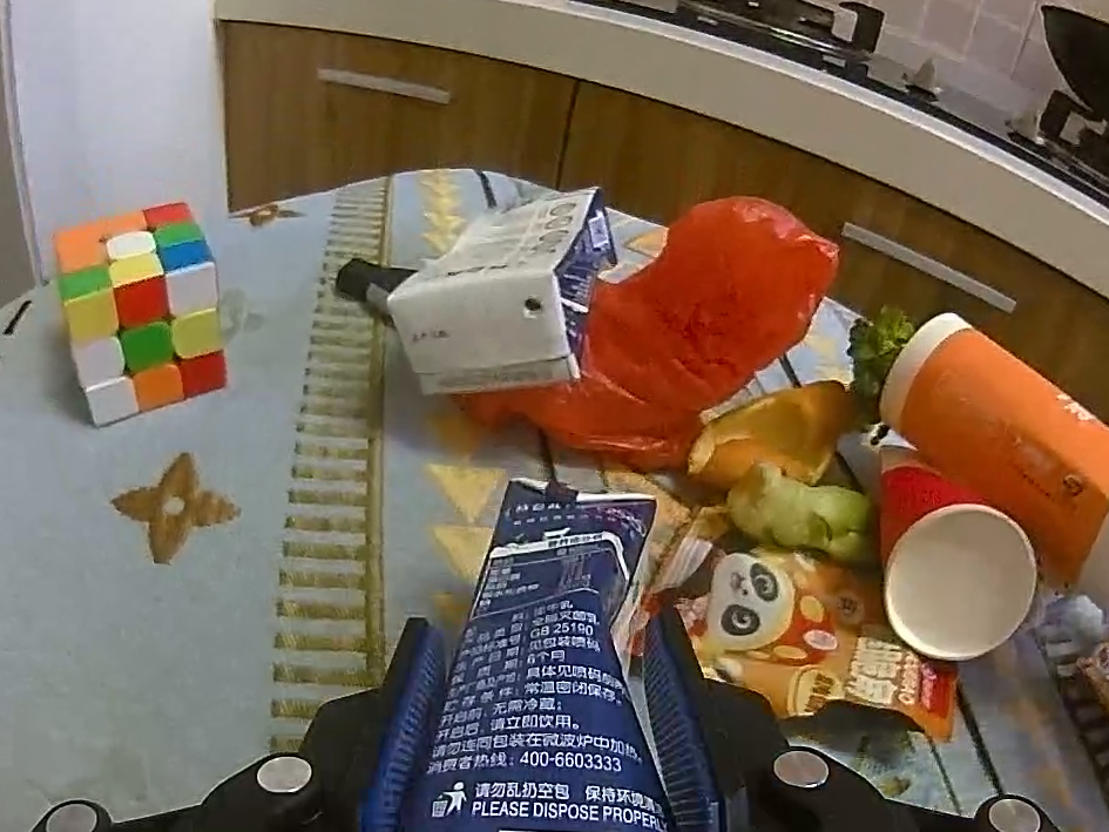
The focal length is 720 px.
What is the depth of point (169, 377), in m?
0.231
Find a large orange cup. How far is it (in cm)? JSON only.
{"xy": [980, 414], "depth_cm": 20.6}
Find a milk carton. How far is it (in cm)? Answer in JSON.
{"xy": [491, 313], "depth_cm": 21.0}
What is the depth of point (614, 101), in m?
0.494
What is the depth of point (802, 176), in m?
0.466
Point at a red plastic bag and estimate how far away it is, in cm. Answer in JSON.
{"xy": [680, 335], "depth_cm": 23.8}
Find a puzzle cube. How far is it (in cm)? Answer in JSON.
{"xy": [139, 286], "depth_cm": 20.1}
